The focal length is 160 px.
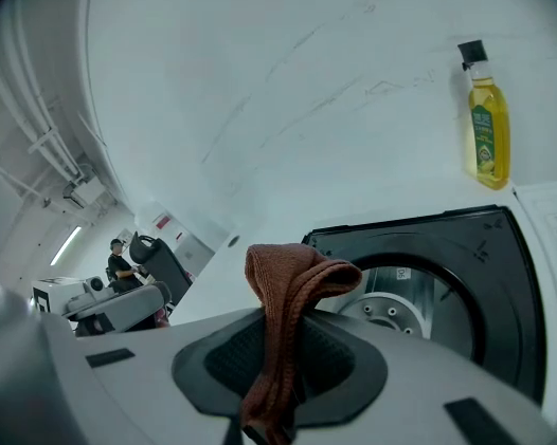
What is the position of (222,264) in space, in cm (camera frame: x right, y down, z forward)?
(-20.3, 15.3, 55.5)

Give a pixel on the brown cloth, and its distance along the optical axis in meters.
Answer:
(288, 309), 0.088 meters

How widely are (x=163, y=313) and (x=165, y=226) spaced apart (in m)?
1.478

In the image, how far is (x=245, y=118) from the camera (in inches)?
13.49

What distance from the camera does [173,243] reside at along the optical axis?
1.329m

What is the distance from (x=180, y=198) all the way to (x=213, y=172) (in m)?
0.522

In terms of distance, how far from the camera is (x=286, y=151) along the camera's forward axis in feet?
1.185

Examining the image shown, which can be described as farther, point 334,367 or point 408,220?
point 408,220

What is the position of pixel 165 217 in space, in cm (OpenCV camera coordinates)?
(-105.9, -5.9, 133.7)

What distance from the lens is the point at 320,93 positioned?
237 millimetres

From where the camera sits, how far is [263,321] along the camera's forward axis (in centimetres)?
8.5

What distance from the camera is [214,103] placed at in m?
0.341

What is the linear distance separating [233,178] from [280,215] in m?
0.202

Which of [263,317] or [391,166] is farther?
[391,166]

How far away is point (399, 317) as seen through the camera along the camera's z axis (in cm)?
8.0

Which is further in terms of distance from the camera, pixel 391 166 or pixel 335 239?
pixel 391 166

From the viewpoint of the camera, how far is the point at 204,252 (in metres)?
1.495

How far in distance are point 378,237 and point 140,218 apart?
5.656ft
